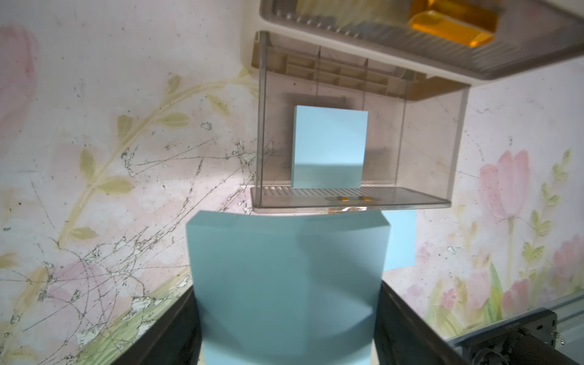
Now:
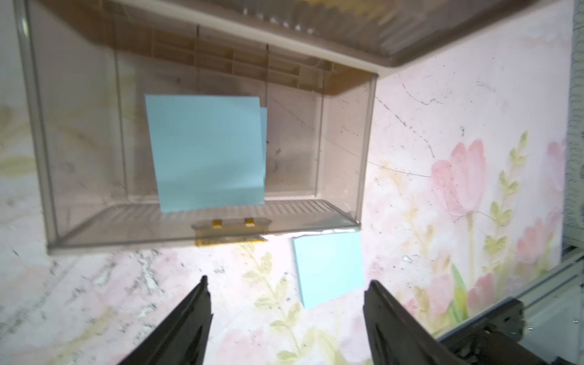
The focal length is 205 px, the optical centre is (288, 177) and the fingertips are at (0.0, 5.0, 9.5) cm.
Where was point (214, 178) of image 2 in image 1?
[331, 165]
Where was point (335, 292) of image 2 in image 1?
[390, 266]
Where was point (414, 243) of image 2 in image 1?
[459, 236]
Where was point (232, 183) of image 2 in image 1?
[342, 172]
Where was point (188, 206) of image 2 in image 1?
[311, 186]
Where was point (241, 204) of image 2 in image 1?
[346, 187]
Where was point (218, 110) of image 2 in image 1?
[339, 119]
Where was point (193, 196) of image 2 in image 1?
[316, 179]
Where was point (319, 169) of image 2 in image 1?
[399, 163]
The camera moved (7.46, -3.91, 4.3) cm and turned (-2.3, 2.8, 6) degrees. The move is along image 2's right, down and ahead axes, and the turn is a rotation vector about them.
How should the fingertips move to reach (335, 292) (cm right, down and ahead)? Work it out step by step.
Same point in image 1: (390, 266)
Lens distortion: small
Corrected for the turn = (390, 266) rotated by (2.3, -2.8, -6) degrees = (384, 244)
Parallax in x = 384 − 335 = 49 px
Pixels from centre = 384 − 288 = 96 px
Depth = (focal length × move right − pixels from centre × move ahead) ÷ parallax = (205 × 7.46 − 96 × 4.3) ÷ 49 = (1529.3 − 412.8) ÷ 49 = 1116.5 ÷ 49 = 22.8 cm
Right of the camera ≈ 5.3 cm
Down from the camera ≈ 11.9 cm
From the fingertips = (right, down, depth) − fingertips = (5.3, 11.9, 22.8) − (0.0, 5.0, 9.5) = (5.3, 6.9, 13.3) cm
Between the fingers? no
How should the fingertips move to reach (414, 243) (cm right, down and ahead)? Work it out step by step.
Same point in image 1: (459, 236)
Lens distortion: small
Corrected for the turn = (459, 236) rotated by (2.3, -2.8, -6) degrees = (446, 208)
Parallax in y = 208 − 243 = -35 px
Pixels from centre = 208 − 177 = 31 px
Depth = (focal length × move down − pixels from centre × move ahead) ÷ parallax = (205 × (-3.91) − 31 × 4.3) ÷ (-35) = (-801.55 − 133.3) ÷ (-35) = -934.85 ÷ (-35) = 26.7 cm
Right of the camera ≈ 16.5 cm
Down from the camera ≈ 8.0 cm
From the fingertips = (right, down, depth) − fingertips = (16.5, 8.0, 26.7) − (0.0, 5.0, 9.5) = (16.5, 3.0, 17.2) cm
Between the fingers? no
